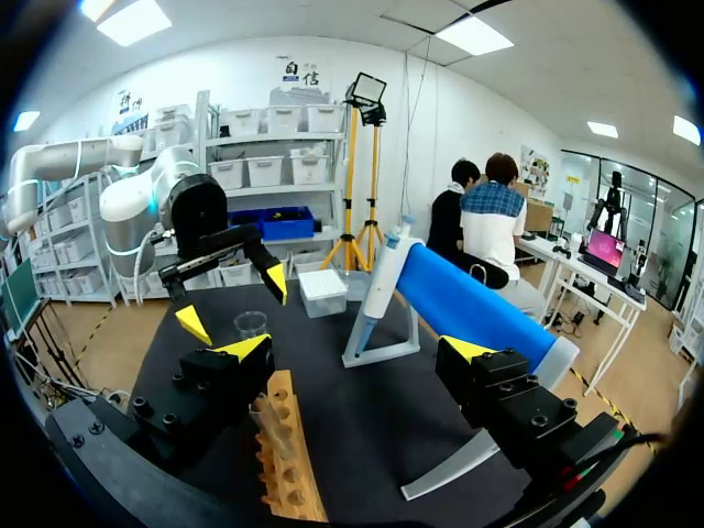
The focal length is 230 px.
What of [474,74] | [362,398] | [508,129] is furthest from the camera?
[508,129]

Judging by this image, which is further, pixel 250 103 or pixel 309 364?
pixel 250 103

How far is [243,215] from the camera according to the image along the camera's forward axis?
6.588ft

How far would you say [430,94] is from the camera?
2.218m

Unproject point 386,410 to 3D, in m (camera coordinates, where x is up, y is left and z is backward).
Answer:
(-0.255, -0.050, -0.325)

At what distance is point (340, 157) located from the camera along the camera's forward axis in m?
2.025

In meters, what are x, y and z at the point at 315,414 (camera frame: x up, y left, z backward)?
(-0.256, 0.068, -0.315)

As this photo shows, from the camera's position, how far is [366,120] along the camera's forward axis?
1.854 m

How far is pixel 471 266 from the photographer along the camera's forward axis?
108.4 cm

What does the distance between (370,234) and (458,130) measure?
193.1 centimetres

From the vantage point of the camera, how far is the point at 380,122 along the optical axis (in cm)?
173.0

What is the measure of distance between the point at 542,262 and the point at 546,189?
1820mm

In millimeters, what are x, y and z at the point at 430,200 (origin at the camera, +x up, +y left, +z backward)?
(714, -922, -2746)

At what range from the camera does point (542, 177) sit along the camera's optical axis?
3332 millimetres

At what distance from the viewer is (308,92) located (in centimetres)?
184.3

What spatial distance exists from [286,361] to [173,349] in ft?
0.949

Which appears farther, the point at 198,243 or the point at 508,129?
the point at 508,129

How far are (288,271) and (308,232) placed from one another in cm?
44.6

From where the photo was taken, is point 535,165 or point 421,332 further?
point 535,165

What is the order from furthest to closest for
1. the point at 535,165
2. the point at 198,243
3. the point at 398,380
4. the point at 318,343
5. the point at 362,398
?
1. the point at 535,165
2. the point at 318,343
3. the point at 398,380
4. the point at 362,398
5. the point at 198,243

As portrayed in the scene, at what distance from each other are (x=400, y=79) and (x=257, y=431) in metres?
2.987

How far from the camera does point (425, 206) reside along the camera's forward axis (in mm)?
2752

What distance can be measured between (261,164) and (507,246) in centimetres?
171.7
